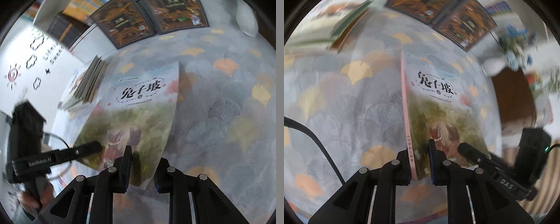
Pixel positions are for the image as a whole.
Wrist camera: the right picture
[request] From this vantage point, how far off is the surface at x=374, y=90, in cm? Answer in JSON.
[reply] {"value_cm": 16}
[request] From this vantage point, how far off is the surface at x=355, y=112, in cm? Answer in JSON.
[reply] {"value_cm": 13}
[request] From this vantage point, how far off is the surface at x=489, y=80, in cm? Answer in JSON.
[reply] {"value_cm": 50}
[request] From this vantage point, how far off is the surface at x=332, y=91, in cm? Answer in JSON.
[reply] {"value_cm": 12}
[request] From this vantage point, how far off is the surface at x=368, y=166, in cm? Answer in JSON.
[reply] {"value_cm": 13}
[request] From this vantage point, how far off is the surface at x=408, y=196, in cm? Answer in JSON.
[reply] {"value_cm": 14}
